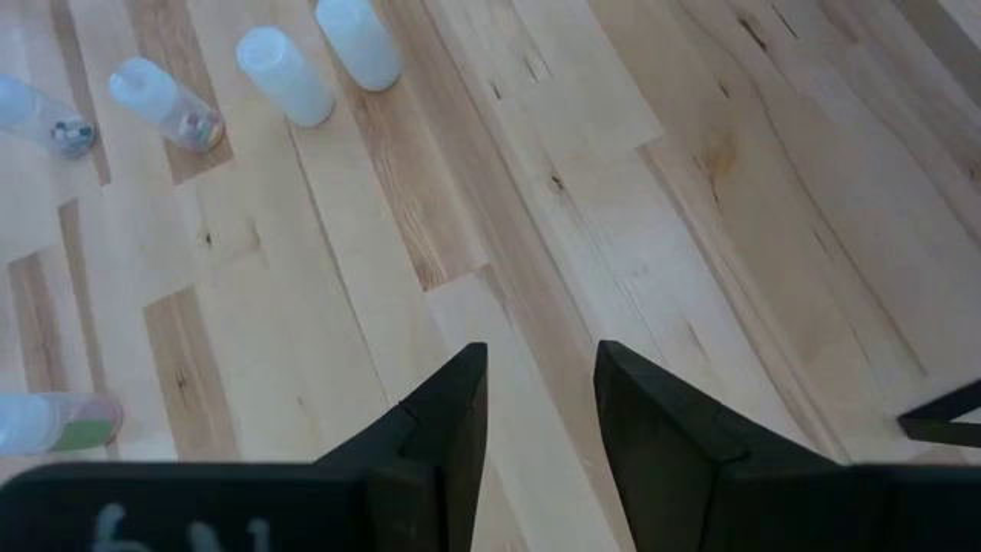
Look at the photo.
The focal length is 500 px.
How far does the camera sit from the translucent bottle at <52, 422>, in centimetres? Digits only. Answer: 26.6
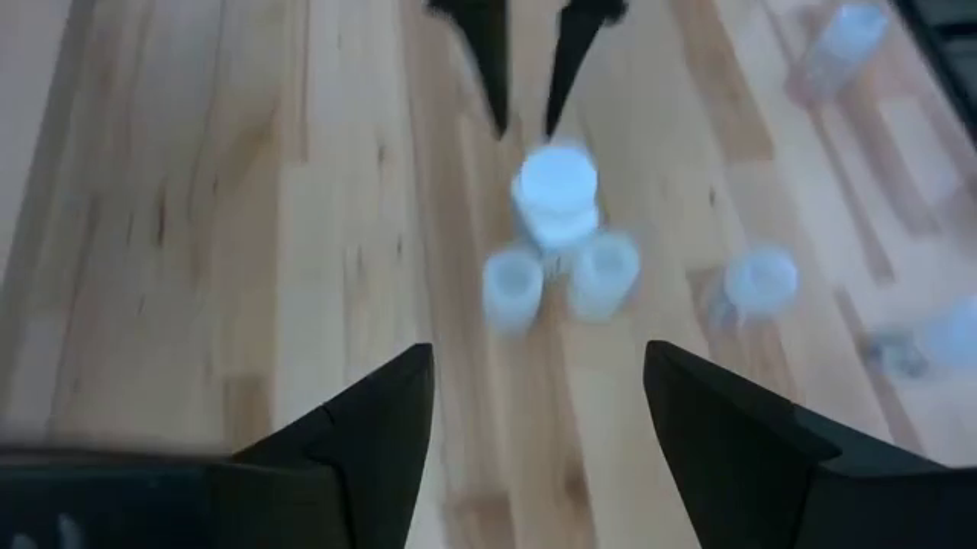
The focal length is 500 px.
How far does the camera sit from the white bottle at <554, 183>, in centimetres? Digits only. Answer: 24.7
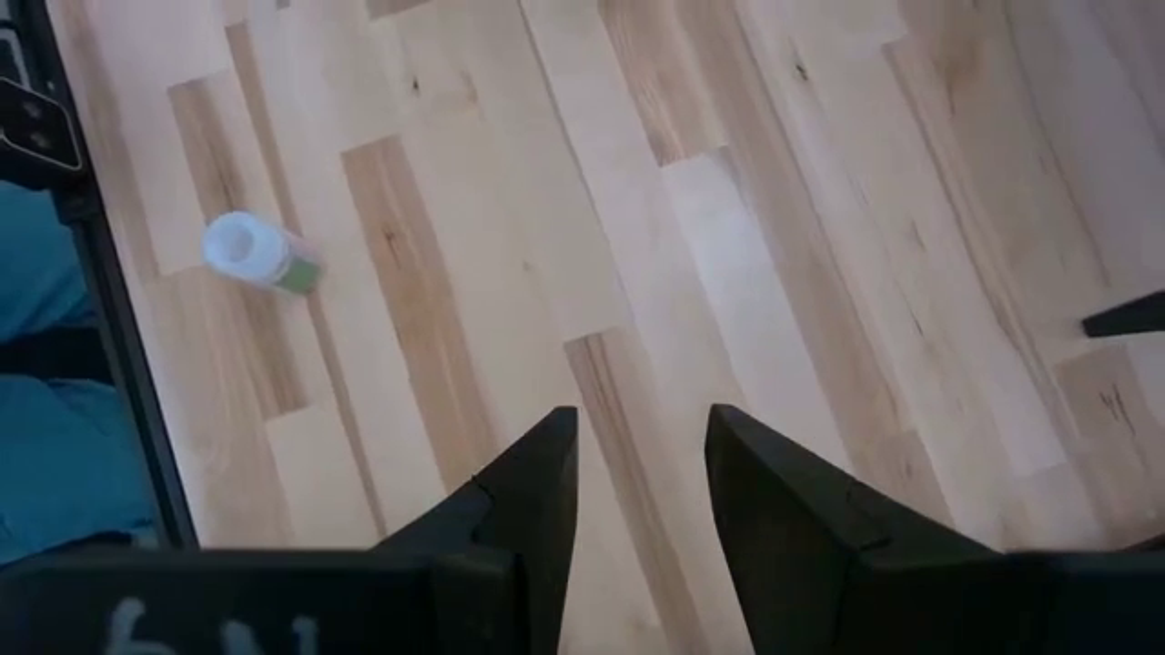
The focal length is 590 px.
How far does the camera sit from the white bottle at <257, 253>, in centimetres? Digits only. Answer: 28.7
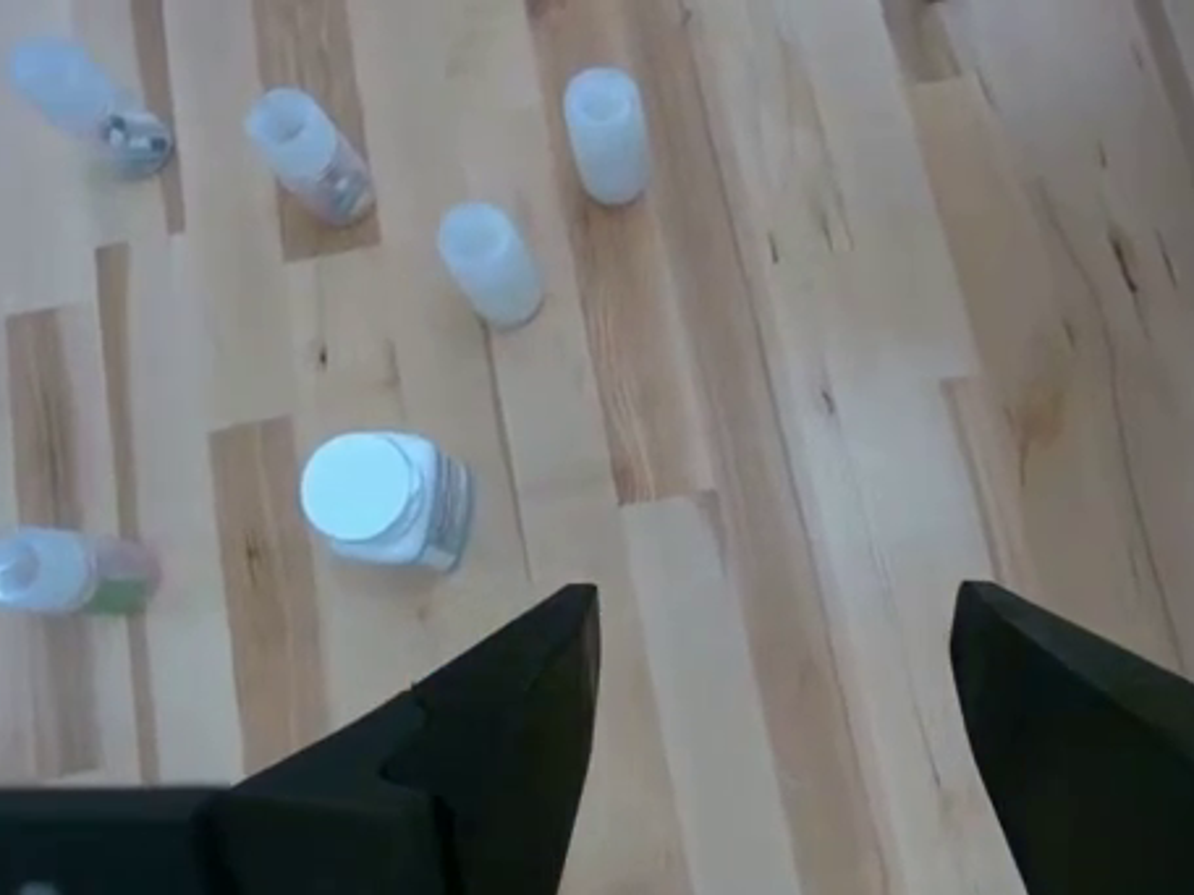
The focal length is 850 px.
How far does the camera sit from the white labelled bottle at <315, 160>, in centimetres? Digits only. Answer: 35.3
